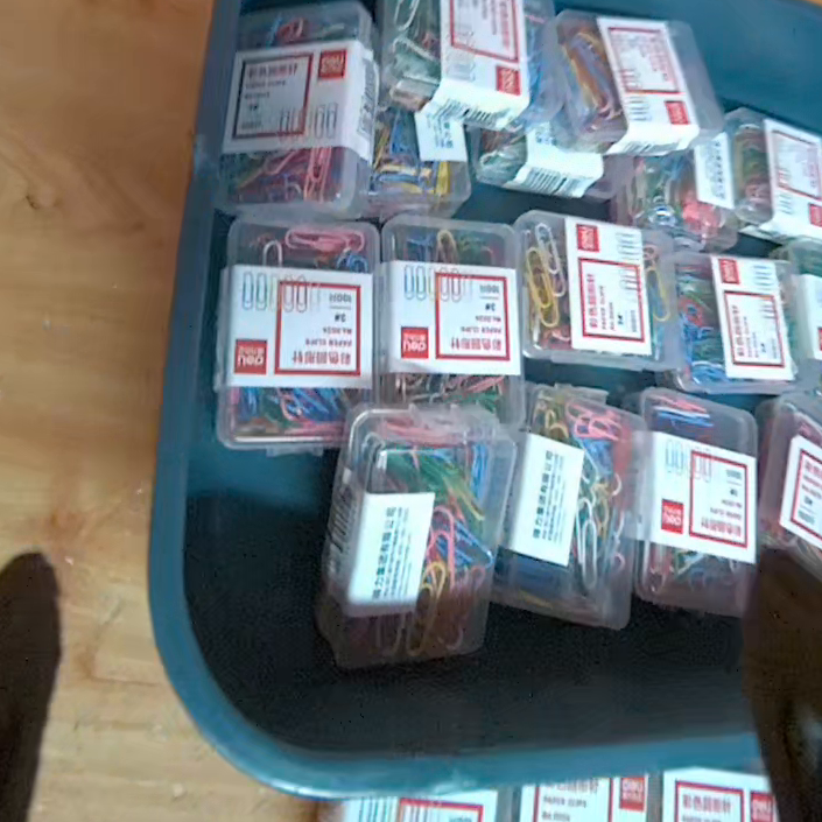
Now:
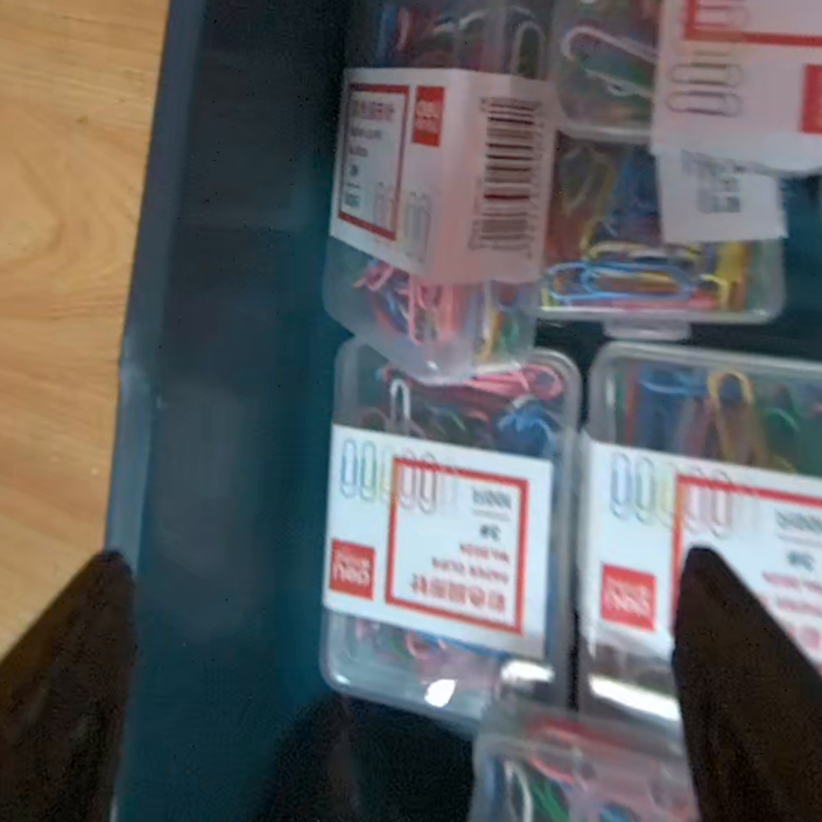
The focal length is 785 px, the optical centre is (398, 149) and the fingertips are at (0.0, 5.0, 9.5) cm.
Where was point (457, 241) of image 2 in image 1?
[353, 128]
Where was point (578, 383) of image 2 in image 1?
[377, 238]
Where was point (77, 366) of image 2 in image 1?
out of view
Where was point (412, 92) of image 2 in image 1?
[315, 55]
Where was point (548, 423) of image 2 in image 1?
[363, 260]
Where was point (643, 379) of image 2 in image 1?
[407, 236]
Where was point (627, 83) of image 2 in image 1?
[423, 66]
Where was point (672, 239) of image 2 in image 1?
[423, 159]
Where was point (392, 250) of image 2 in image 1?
[301, 140]
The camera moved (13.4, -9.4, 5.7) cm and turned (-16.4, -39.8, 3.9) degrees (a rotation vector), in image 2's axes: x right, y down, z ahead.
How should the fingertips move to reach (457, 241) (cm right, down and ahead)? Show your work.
In image 1: (353, 128)
Lens distortion: small
With the camera's turn undone = (353, 128) rotated by (16.4, 39.8, -3.9) degrees = (989, -171)
Disparity in x = 989 - 457 = 532 px
Pixels from centre = 989 - 398 = 591 px
Depth = (focal length * move right - pixels from centre * move ahead) / disparity = (785 * 13.4 - 591 * 5.7) / 532 = (10519 - 3368.7) / 532 = 7150.3 / 532 = 13.4 cm
Right of the camera = (x - centre x) * depth / focal length = (457 - 398) * 13.4 / 785 = 1.0 cm
Down from the camera = (y - centre y) * depth / focal length = (241 - 149) * 13.4 / 785 = 1.6 cm
Offset = (right, down, depth) - fingertips = (1.0, 1.6, 13.4) - (0.0, 5.0, 9.5) = (1.0, -3.4, 3.9) cm
Would closing now pinch that exact spot? no
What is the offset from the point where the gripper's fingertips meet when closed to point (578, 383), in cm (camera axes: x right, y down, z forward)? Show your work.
In image 1: (377, 238)
Lens distortion: small
With the camera's turn undone = (377, 238) rotated by (16.4, 39.8, -3.9) degrees = (1025, -28)
Disparity in x = 1025 - 578 = 447 px
Pixels from centre = 1025 - 398 = 627 px
Depth = (focal length * move right - pixels from centre * move ahead) / disparity = (785 * 13.4 - 627 * 5.7) / 447 = (10519 - 3573.9) / 447 = 6945.1 / 447 = 15.5 cm
Right of the camera ≈ 3.6 cm
Down from the camera ≈ 4.3 cm
Offset = (right, down, depth) - fingertips = (3.6, 4.3, 15.5) - (0.0, 5.0, 9.5) = (3.6, -0.7, 6.0) cm
Would closing now pinch that exact spot? no
